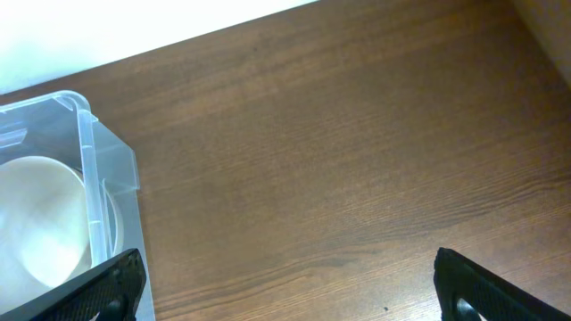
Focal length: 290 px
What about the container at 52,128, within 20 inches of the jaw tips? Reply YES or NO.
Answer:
YES.
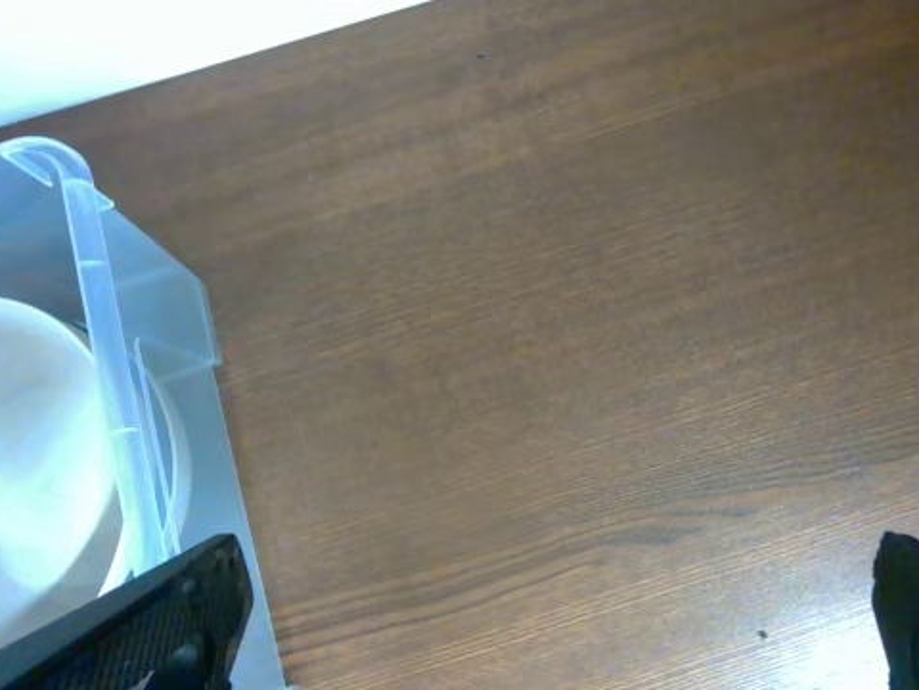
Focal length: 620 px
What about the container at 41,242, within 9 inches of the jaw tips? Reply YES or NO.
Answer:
NO.
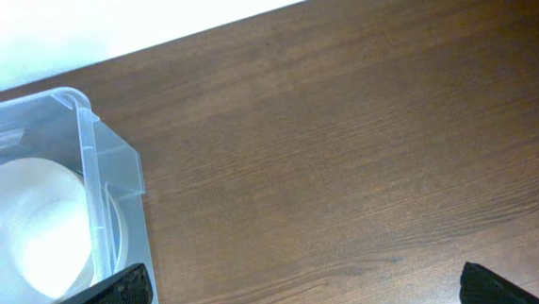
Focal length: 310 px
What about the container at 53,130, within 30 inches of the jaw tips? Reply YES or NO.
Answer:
YES.
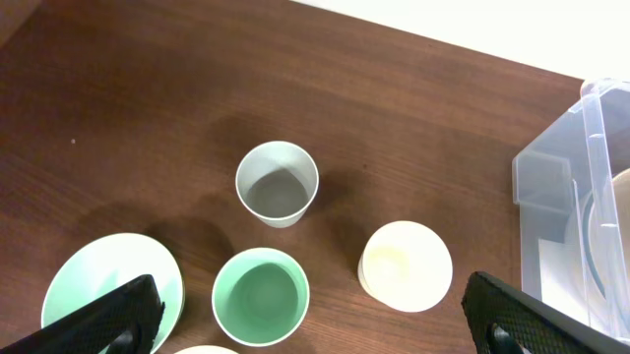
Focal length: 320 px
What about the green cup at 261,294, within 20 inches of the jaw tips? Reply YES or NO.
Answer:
YES.
